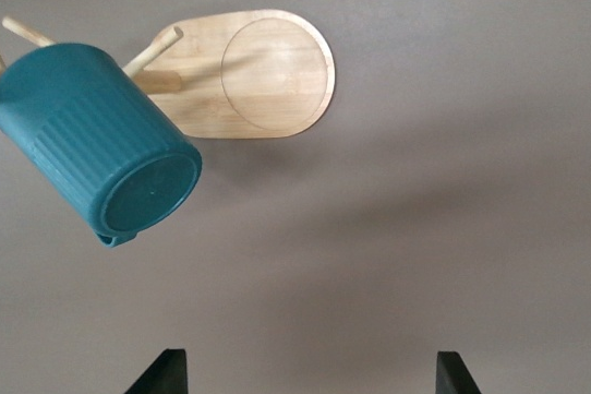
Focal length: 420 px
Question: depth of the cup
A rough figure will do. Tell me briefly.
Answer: 24 centimeters.

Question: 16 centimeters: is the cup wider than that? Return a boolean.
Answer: false

